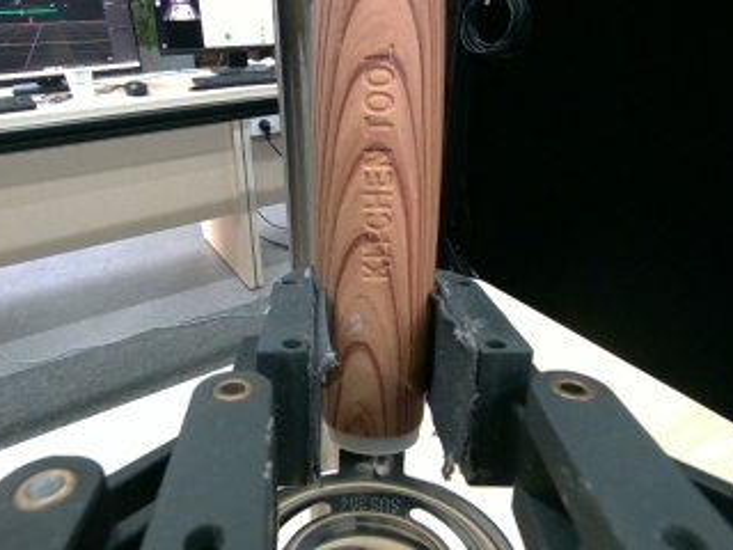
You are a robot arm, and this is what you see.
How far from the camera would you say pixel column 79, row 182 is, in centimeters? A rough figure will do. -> The depth is 143 cm.
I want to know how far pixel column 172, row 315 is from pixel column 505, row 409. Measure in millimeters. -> approx 1891 mm
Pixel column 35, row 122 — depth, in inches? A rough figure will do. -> Approximately 42 in.
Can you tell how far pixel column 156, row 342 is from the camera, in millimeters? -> Around 1663 mm.
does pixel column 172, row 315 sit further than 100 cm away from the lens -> Yes.
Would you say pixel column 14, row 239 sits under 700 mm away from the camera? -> No.
